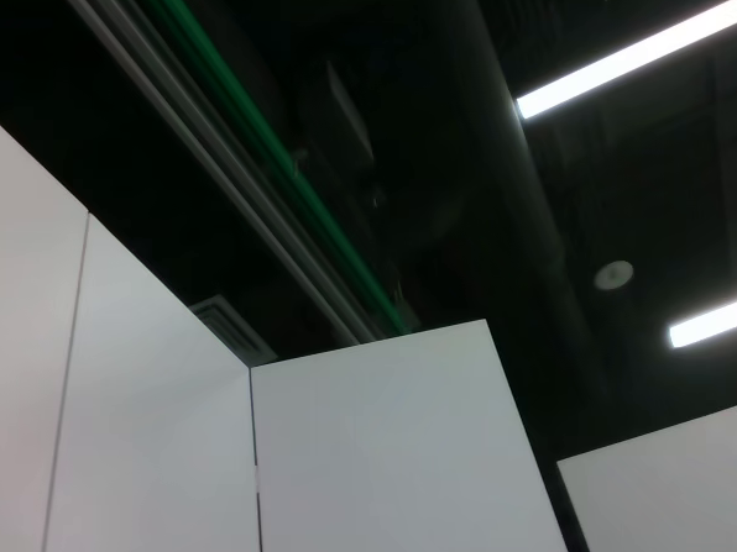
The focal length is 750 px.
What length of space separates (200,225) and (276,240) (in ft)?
0.91

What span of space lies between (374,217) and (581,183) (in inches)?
38.91

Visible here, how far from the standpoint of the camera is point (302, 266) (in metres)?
2.80

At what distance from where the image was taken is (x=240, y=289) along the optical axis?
2976 millimetres

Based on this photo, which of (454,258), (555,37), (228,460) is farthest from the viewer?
(454,258)

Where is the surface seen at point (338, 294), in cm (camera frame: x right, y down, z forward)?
(-11.8, 7.2, 291.8)

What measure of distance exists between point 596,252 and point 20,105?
271.2 cm

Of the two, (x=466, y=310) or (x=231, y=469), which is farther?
(x=466, y=310)

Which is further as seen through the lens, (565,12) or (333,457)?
(565,12)

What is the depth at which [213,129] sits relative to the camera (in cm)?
239.4

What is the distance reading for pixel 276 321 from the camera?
10.358 ft

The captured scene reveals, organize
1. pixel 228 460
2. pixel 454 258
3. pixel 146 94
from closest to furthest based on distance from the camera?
pixel 228 460, pixel 146 94, pixel 454 258

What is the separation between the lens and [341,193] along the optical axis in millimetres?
2934

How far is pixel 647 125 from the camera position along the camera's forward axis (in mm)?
3248

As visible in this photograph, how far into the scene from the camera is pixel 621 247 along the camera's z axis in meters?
3.83

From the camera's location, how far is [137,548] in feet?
2.61

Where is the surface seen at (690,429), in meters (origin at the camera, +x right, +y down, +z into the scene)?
(0.676, 0.323, 1.601)

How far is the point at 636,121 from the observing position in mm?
3222

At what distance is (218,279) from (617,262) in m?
2.13

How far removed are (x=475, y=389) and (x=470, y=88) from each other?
5.740 ft

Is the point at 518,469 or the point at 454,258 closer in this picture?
the point at 518,469

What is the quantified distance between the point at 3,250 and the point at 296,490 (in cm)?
56.7

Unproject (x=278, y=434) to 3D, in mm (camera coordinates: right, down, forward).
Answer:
(-141, 249, 1181)
